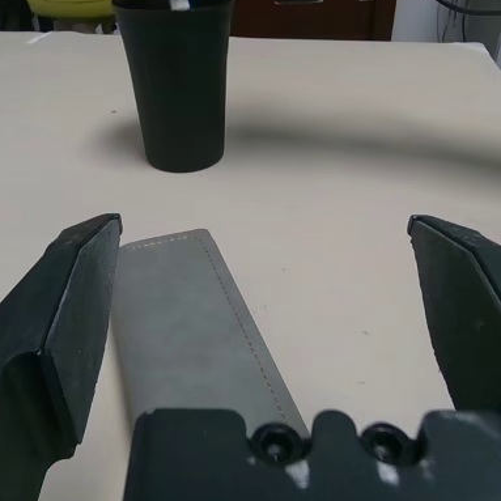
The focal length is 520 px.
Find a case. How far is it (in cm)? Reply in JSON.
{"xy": [196, 331], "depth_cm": 21.1}
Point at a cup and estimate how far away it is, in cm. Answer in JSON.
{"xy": [177, 77], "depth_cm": 33.3}
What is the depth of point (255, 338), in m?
0.212
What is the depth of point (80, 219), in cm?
32.9
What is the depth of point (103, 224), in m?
0.116
